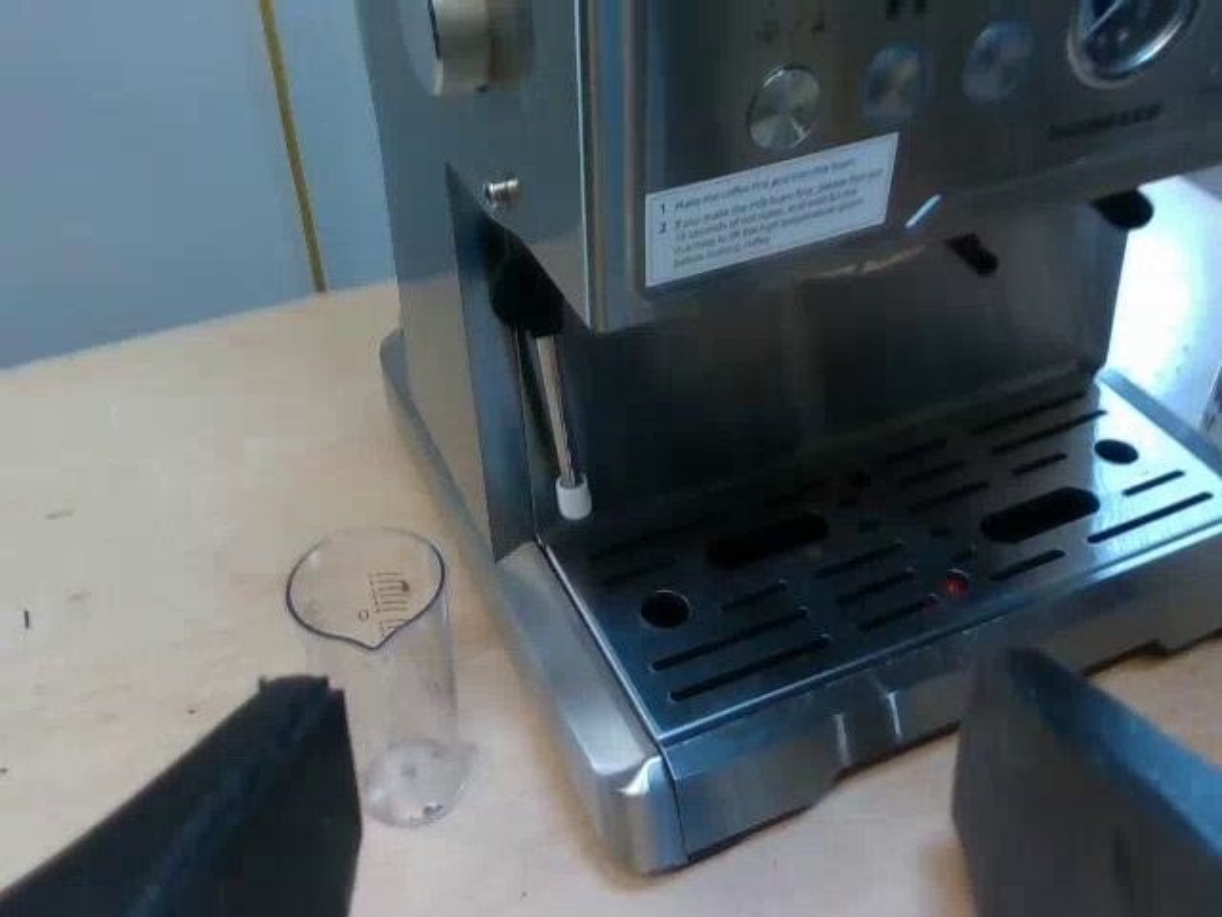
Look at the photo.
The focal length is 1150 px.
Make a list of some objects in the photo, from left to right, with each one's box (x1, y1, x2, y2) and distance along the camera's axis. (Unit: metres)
1. clear measuring cup: [286, 527, 470, 827], 0.421 m
2. silver espresso machine: [361, 0, 1222, 871], 0.472 m

